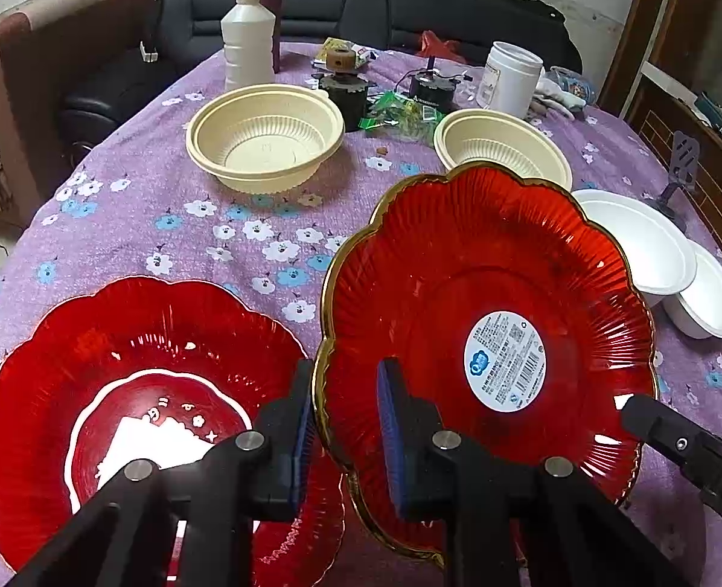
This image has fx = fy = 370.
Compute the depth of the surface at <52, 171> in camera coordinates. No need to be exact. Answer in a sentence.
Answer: I'd say 97 centimeters.
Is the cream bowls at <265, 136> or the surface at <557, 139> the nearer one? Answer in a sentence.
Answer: The cream bowls at <265, 136> are nearer.
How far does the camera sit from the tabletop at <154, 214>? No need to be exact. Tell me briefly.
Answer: 27 centimeters, roughly.
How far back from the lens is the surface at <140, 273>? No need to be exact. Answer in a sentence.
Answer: The surface at <140, 273> sits about 24 centimeters away.
